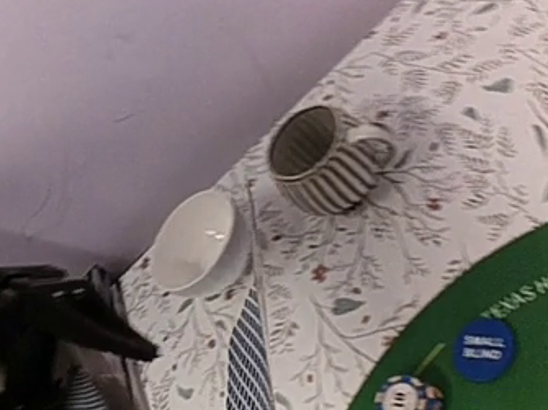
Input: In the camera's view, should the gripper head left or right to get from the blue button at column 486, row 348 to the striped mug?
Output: left
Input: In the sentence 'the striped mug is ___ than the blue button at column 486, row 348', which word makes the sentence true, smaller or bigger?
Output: bigger
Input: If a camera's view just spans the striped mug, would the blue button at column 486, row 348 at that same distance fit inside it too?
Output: yes
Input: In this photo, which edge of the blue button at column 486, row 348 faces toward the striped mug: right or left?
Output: left
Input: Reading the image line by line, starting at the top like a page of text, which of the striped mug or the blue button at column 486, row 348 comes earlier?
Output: the striped mug
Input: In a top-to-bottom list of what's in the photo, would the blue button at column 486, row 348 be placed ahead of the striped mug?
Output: no
